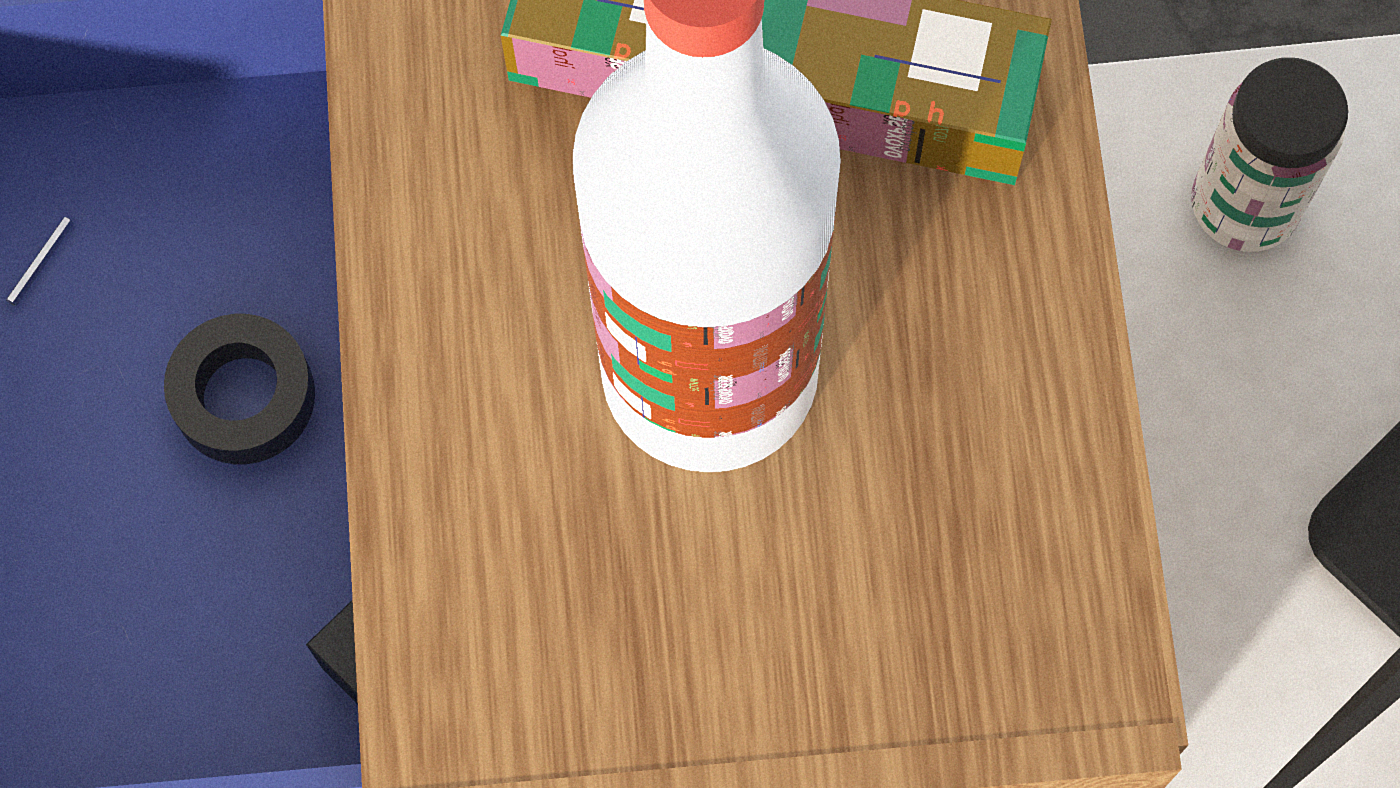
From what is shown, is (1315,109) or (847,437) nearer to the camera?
(847,437)

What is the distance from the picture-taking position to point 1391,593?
140.1 cm

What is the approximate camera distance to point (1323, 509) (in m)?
1.415

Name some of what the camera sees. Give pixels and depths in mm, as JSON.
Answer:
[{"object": "box", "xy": [854, 55], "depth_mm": 927}, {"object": "jar", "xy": [1269, 154], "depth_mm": 1352}]

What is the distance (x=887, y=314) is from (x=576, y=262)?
0.112m

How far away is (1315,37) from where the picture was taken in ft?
8.145

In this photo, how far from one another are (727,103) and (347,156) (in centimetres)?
30.4

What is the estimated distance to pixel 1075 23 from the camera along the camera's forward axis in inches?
38.32

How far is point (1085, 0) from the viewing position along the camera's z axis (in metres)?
2.497

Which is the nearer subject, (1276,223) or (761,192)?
(761,192)

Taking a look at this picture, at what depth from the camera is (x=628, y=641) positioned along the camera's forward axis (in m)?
0.903

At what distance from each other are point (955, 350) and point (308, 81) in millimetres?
319

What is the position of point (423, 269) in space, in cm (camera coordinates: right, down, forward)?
(-9.8, -4.4, 94.6)

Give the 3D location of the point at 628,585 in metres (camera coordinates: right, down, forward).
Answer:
(-0.024, 0.065, 0.909)

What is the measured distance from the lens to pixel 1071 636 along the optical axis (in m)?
0.902

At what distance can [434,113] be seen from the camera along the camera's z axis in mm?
964

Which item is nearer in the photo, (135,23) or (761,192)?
(761,192)

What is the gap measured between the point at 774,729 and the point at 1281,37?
173.0cm
